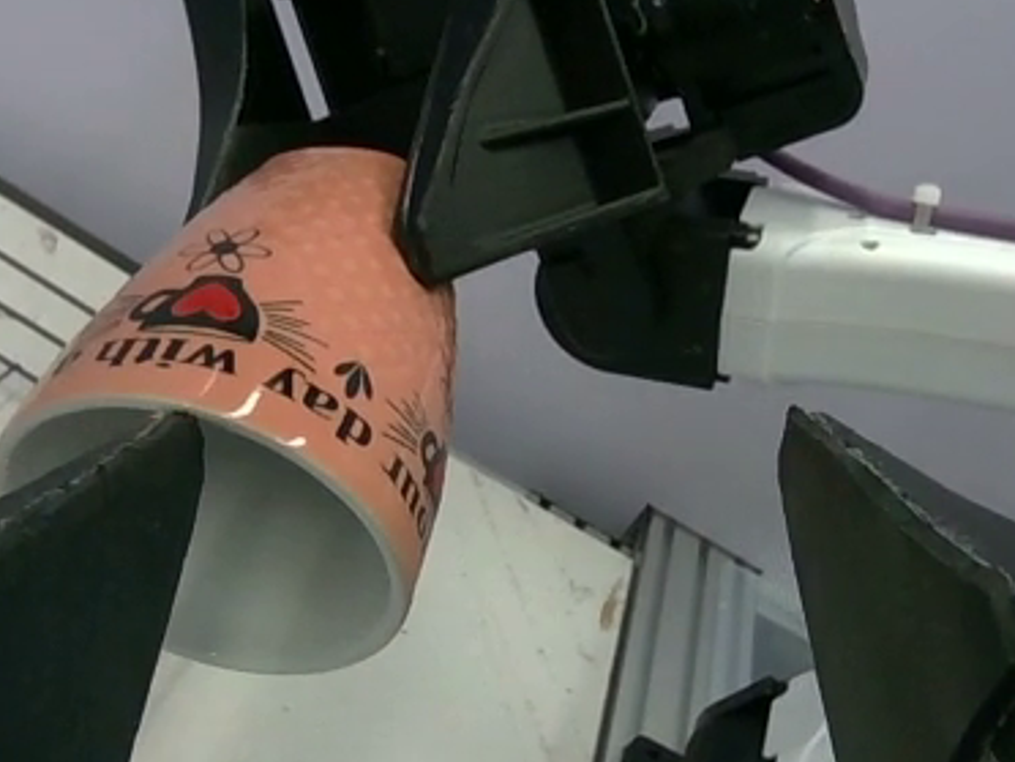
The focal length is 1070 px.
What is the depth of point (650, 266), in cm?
34.1
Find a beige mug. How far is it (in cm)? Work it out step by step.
Pixel: (282, 326)
Endpoints: (141, 271), (428, 536)
Apparent size = √((428 − 141)² + (536 − 271)²) = 391 px
Real size ≈ 6.2 cm
Depth = focal length × real size ÷ apparent size = 1070 × 6.2 ÷ 391 = 17.0 cm
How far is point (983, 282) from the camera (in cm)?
32.4
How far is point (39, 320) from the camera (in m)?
0.64
